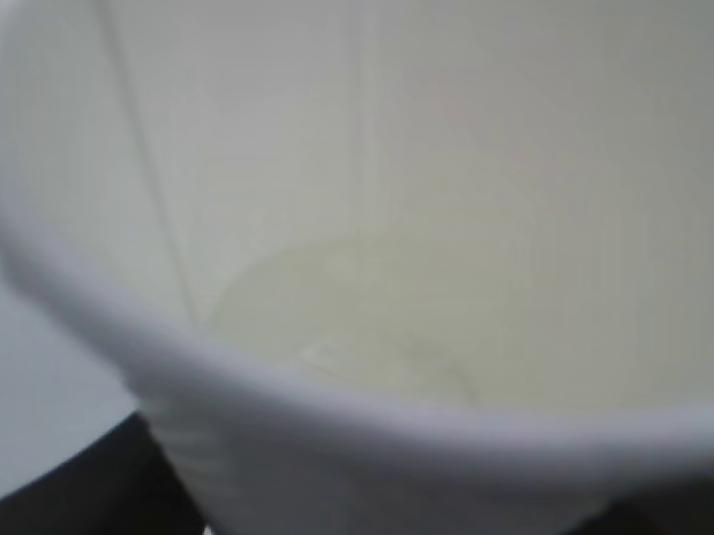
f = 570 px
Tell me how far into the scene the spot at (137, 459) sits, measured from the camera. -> Depth: 8.2 cm.
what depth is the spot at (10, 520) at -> Looks like 6.7 cm.
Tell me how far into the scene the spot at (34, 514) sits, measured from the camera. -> 6.8 cm or so.
